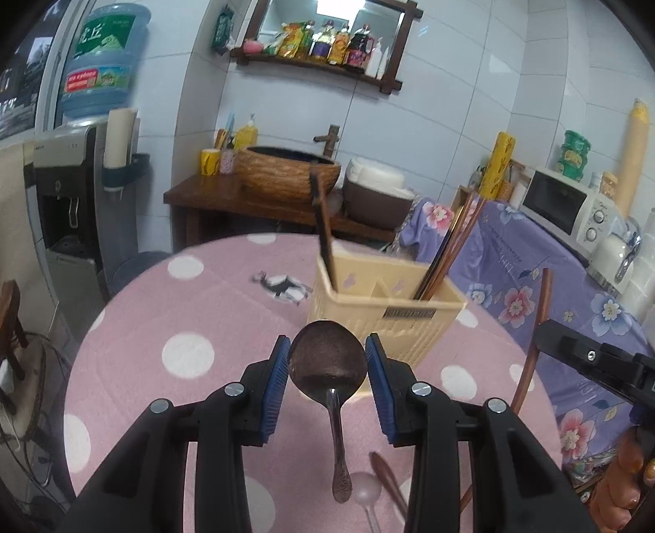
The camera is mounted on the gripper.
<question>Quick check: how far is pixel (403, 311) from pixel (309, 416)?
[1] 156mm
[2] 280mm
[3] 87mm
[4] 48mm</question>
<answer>[1]</answer>
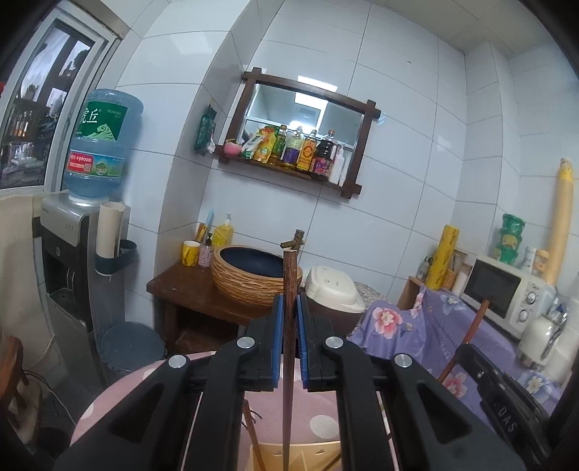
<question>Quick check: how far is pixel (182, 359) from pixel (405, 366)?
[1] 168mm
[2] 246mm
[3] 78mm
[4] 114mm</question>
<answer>[3]</answer>
